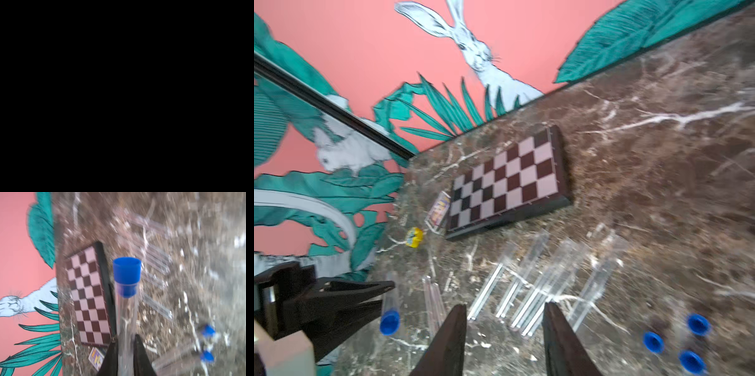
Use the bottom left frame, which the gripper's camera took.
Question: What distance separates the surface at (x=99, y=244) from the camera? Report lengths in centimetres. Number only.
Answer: 29

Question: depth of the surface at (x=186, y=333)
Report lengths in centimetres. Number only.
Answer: 22

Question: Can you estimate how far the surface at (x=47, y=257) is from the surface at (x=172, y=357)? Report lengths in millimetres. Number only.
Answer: 538

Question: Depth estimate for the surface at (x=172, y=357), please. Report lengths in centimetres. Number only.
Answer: 24

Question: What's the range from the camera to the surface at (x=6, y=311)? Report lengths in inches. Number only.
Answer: 13

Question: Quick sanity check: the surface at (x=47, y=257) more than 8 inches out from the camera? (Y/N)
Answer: Y.

